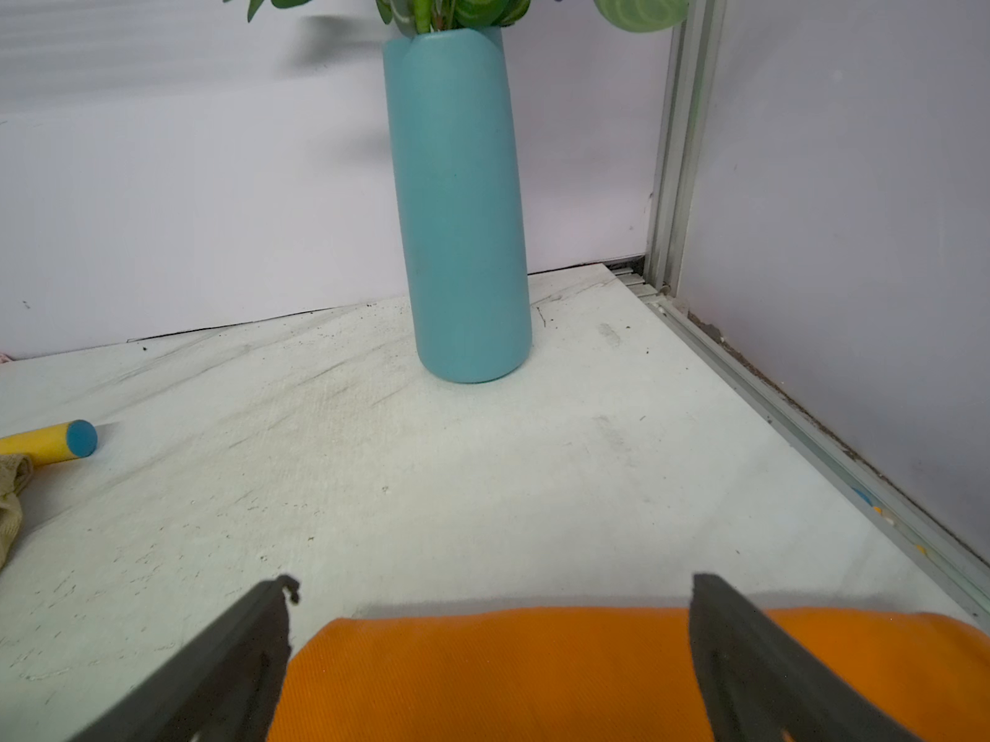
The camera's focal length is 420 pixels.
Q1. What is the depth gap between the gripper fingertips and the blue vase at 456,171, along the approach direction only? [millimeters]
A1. approx. 234 millimeters

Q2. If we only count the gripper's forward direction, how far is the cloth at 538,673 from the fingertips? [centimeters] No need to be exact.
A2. approx. 3 centimeters

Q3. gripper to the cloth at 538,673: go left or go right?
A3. right

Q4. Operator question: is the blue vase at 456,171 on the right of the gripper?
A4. no

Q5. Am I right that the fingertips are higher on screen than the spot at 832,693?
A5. yes

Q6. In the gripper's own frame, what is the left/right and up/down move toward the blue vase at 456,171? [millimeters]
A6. 21 millimeters left / 74 millimeters up

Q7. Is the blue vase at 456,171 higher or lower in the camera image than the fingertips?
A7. higher

